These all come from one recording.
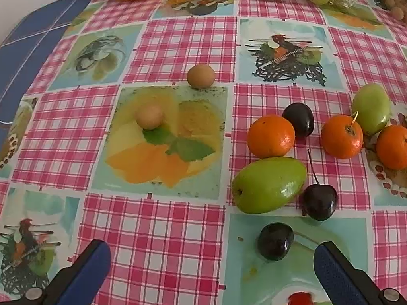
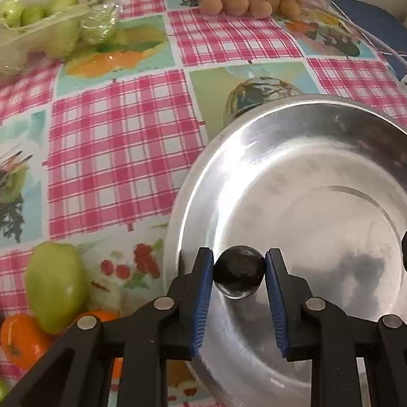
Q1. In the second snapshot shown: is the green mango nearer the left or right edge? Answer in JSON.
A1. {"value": "left"}

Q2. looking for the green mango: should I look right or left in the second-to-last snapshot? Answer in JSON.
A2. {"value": "right"}

